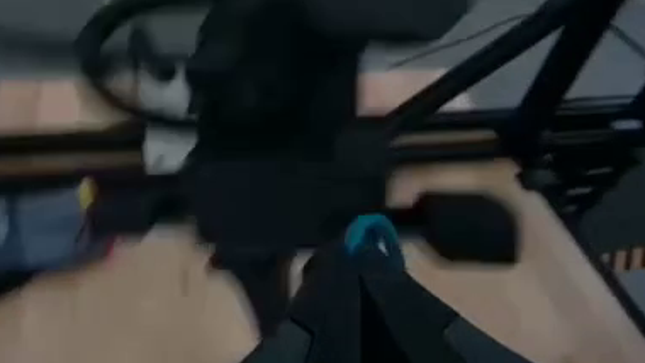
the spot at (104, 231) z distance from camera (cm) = 24.2
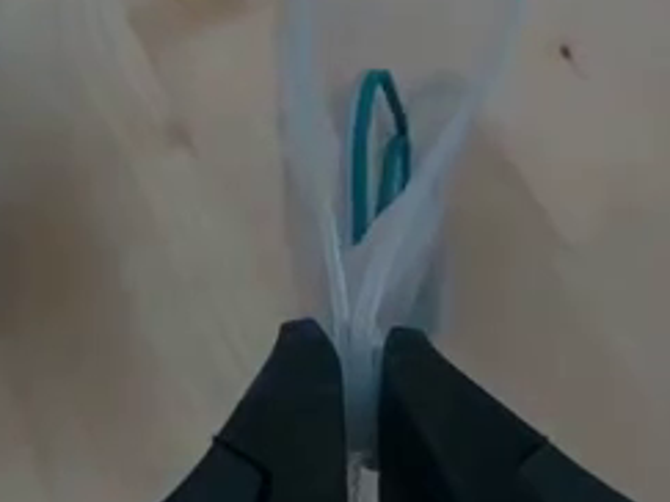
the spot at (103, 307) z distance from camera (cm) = 28.6
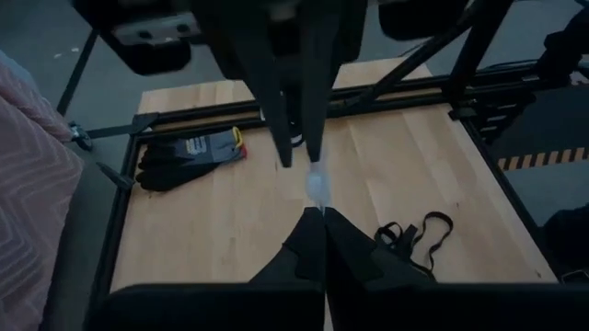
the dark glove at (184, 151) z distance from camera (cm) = 62.8
